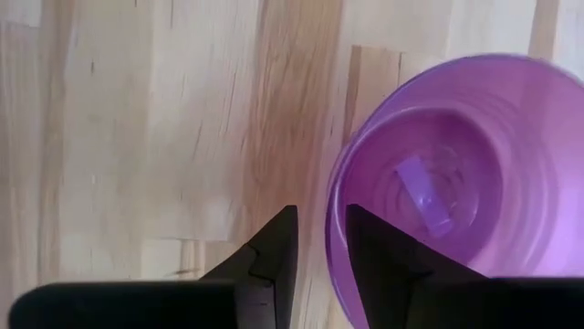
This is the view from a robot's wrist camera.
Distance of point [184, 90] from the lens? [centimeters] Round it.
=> 13cm
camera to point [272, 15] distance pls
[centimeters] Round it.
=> 13cm
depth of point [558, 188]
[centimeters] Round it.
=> 15cm
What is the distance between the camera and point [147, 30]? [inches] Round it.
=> 5in
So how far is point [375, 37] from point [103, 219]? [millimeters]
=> 151mm
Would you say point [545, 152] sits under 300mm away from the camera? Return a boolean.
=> true
